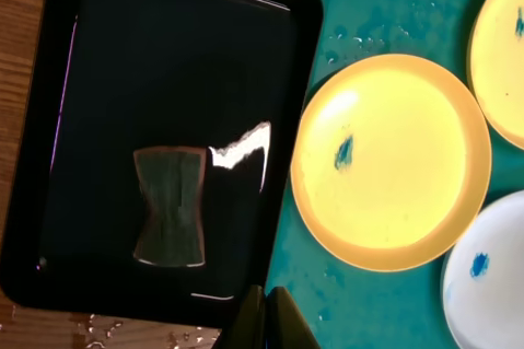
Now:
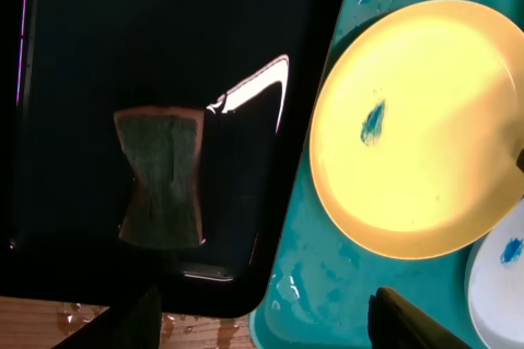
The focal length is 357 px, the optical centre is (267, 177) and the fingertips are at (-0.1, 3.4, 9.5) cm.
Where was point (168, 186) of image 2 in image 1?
[177, 210]
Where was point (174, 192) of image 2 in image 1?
[181, 215]
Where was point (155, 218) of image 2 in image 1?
[165, 237]
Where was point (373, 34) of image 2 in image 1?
[339, 81]
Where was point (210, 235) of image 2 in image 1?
[211, 257]
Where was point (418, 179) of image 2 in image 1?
[387, 201]
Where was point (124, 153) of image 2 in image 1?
[140, 184]
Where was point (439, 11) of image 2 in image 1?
[391, 64]
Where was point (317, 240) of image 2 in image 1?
[305, 261]
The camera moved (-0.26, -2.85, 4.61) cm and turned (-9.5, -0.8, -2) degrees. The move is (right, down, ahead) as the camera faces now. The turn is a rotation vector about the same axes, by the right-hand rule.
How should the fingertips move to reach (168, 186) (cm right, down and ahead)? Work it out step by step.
Match in image 1: (177, 210)
Lens distortion: small
Corrected for the turn = (177, 210) rotated by (9.5, 0.8, 2) degrees = (182, 148)
Parallax in y = 148 - 186 = -38 px
Pixels from centre = 148 - 177 = -29 px
Depth = (focal length · move down - pixels from centre · move ahead) / parallax = (357 · (-2.85) - (-29) · 4.61) / (-38) = (-1017.45 - (-133.69)) / (-38) = -883.76 / (-38) = 23.3 cm
Right of the camera = (x - centre x) · depth / focal length = (168 - 267) · 23.3 / 357 = -6.5 cm
Down from the camera = (y - centre y) · depth / focal length = (186 - 177) · 23.3 / 357 = 0.6 cm
Offset = (right, down, depth) - fingertips = (-6.5, 0.6, 23.3) - (-0.1, 3.4, 9.5) = (-6.4, -2.8, 13.8) cm
If I closed now, would that point be between the fingertips? no
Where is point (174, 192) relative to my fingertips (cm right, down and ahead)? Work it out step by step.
Match in image 1: (181, 215)
Lens distortion: small
Corrected for the turn = (181, 215) rotated by (9.5, 0.8, 2) degrees = (186, 153)
Parallax in y = 153 - 192 = -39 px
Pixels from centre = 153 - 177 = -24 px
Depth = (focal length · move down - pixels from centre · move ahead) / parallax = (357 · (-2.85) - (-24) · 4.61) / (-39) = (-1017.45 - (-110.64)) / (-39) = -906.81 / (-39) = 23.3 cm
Right of the camera = (x - centre x) · depth / focal length = (174 - 267) · 23.3 / 357 = -6.1 cm
Down from the camera = (y - centre y) · depth / focal length = (192 - 177) · 23.3 / 357 = 1.0 cm
Offset = (right, down, depth) - fingertips = (-6.1, 1.0, 23.3) - (-0.1, 3.4, 9.5) = (-6.0, -2.4, 13.8) cm
If I closed now, would that point be between the fingertips? no
